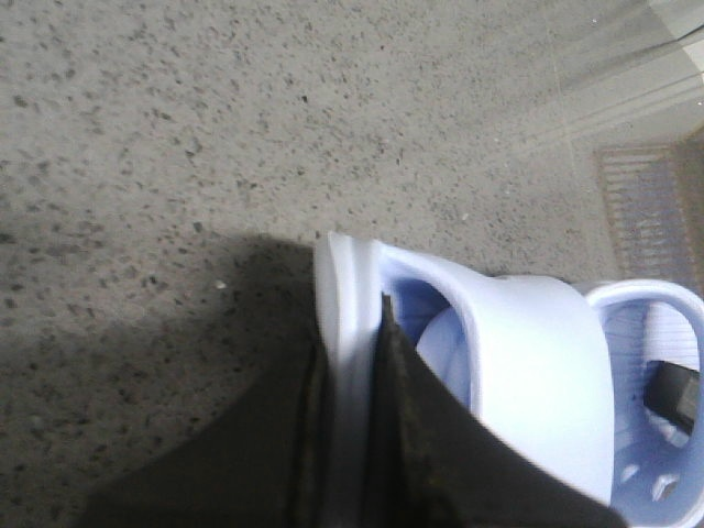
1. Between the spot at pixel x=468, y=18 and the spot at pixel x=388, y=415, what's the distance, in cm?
29.3
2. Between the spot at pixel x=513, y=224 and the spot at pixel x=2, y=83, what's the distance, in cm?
25.0
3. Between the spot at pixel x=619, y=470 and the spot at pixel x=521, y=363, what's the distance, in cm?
14.8
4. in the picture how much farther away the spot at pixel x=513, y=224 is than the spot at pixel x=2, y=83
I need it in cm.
17.6
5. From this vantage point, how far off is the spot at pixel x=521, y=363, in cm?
16.4
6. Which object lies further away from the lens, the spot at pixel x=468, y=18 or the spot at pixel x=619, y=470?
spot at pixel x=468, y=18
